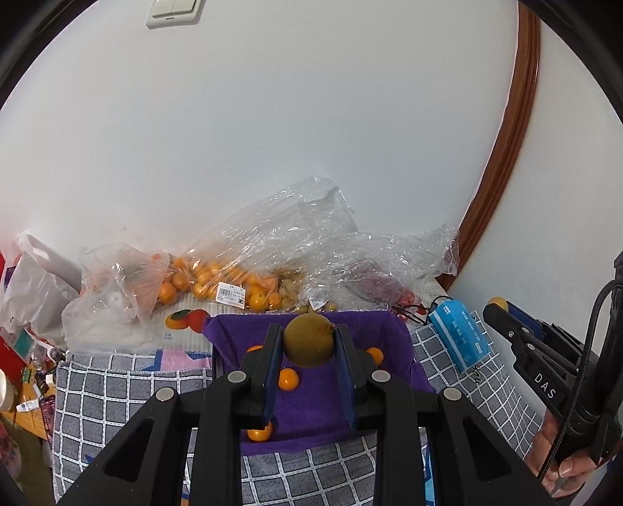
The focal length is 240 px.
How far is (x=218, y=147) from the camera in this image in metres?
0.335

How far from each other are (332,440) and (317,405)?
0.208 feet

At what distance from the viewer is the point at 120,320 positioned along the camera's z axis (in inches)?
11.73

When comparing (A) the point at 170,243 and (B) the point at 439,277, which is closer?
(A) the point at 170,243

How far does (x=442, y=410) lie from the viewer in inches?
2.20

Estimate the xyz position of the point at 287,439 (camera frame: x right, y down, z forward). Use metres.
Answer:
(-0.027, 0.224, 0.260)

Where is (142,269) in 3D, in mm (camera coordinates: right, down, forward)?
(-247, -2, 299)

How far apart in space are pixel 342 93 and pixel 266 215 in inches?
9.79

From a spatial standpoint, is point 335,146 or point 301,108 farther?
point 335,146

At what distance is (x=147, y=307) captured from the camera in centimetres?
29.3

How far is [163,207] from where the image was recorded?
1.211ft

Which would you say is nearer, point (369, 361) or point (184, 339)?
point (369, 361)

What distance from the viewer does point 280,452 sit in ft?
0.788

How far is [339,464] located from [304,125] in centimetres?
51.9

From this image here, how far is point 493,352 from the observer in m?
0.470

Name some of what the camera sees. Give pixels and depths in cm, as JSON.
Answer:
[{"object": "purple-cloth-lined tray", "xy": [393, 331], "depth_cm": 42.1}, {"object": "brownish-green round fruit", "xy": [310, 340], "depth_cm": 11.2}]

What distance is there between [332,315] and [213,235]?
24.7cm

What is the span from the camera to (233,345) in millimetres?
347
